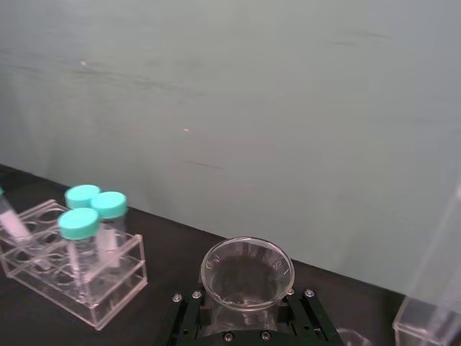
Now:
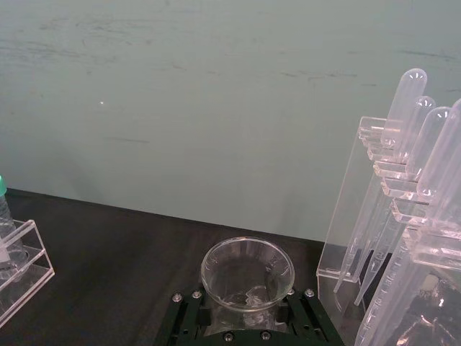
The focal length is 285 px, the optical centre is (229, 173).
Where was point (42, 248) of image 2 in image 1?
[142, 259]
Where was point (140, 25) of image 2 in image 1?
[230, 64]
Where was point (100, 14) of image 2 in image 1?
[196, 54]
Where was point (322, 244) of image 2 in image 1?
[402, 296]
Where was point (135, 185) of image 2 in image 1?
[203, 206]
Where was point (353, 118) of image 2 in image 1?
[438, 165]
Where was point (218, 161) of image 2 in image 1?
[287, 193]
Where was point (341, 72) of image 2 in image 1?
[428, 117]
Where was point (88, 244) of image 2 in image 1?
[174, 260]
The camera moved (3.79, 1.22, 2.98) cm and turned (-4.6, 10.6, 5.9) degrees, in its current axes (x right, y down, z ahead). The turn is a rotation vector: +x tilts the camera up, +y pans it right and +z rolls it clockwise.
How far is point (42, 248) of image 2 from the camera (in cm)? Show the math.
Same point in image 1: (142, 259)
Lens distortion: small
With the camera's turn undone = (142, 259) rotated by (4.6, -10.6, -5.9) degrees = (92, 252)
Parallax in x = 92 - 42 = 50 px
Pixels from centre = 92 - 229 = -137 px
Depth = (focal length × move right - pixels from centre × move ahead) / parallax = (285 × 3.79 - (-137) × 2.98) / 50 = (1080.15 - (-408.26)) / 50 = 1488.41 / 50 = 29.8 cm
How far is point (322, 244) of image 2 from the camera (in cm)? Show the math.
Same point in image 1: (402, 296)
Lens distortion: small
With the camera's turn undone = (402, 296) rotated by (4.6, -10.6, -5.9) degrees = (342, 247)
Parallax in x = 342 - 322 = 20 px
Pixels from centre = 342 - 229 = 113 px
Depth = (focal length × move right - pixels from centre × move ahead) / parallax = (285 × 3.79 - 113 × 2.98) / 20 = (1080.15 - 336.74) / 20 = 743.41 / 20 = 37.2 cm
